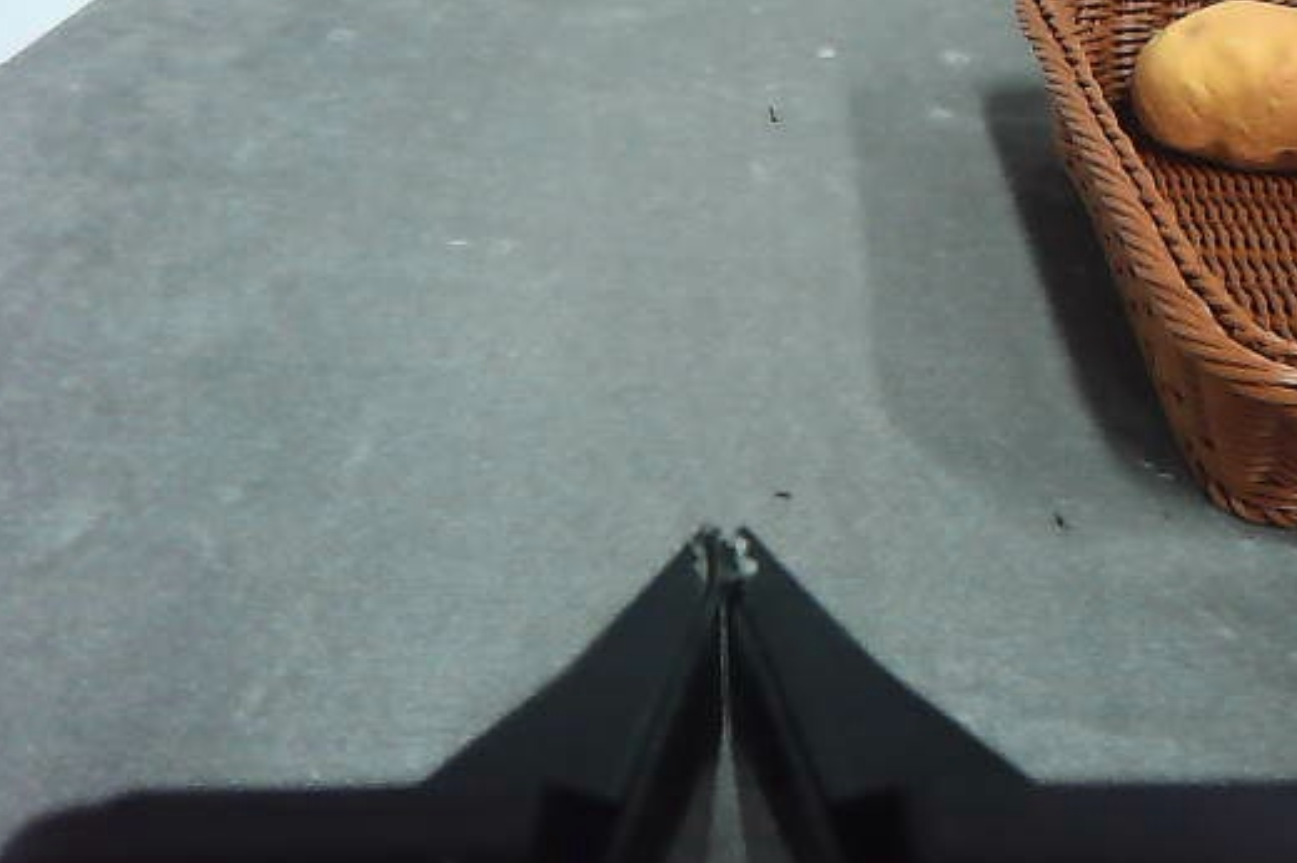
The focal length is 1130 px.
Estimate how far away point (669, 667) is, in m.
0.094
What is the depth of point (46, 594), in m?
0.256
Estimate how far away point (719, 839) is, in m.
0.220
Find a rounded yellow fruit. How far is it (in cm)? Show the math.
Position in the image: (1250, 86)
Edges: (1249, 169), (1282, 5)
Size in pixels = sqrt((1282 - 1249)^2 + (169 - 5)^2) = 167 px
Real size: about 6.1 cm
Depth = focal length * real size / size in pixels = 1130 * 6.1 / 167 = 41.3 cm
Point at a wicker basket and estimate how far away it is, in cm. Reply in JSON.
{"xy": [1263, 280], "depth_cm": 37.8}
